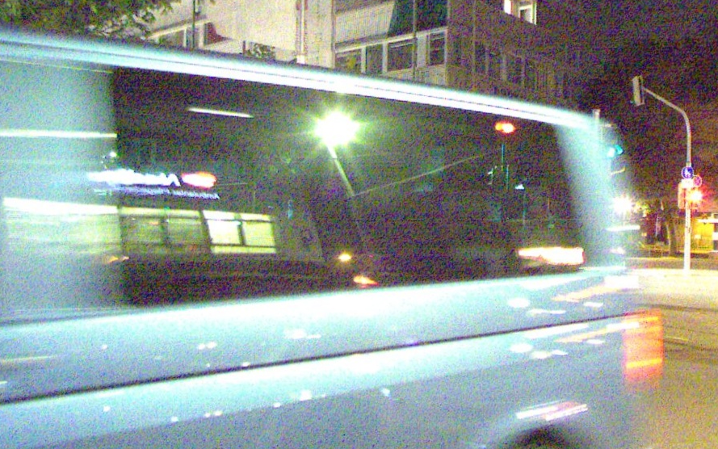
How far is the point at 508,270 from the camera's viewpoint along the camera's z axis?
2.86 meters

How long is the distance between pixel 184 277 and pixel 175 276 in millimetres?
35

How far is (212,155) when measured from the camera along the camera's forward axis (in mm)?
2088

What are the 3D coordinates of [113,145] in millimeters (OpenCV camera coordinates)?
(-701, -217, 2275)

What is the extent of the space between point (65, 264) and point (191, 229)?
331mm

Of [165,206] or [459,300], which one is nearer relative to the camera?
[165,206]

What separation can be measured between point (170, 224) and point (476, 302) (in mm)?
1122

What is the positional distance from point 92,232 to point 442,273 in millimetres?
1071

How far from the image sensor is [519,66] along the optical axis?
4383cm

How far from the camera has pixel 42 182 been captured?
7.26 feet

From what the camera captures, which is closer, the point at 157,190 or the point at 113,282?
the point at 157,190

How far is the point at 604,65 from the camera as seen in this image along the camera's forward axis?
7131 centimetres

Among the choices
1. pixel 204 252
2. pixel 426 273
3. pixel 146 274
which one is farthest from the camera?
pixel 426 273

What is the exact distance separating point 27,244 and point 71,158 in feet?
1.77

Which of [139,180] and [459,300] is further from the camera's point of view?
[459,300]

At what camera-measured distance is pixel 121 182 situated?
2.06 m

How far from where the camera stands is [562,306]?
9.54 ft

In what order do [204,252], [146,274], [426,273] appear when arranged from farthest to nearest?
[426,273]
[204,252]
[146,274]

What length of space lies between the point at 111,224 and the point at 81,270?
0.14 m

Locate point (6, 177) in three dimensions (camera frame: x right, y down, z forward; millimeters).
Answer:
(-907, -116, 2047)

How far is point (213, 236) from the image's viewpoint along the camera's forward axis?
83.2 inches

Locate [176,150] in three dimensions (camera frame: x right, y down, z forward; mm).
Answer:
(-470, -183, 2045)

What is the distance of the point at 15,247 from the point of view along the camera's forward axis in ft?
6.52
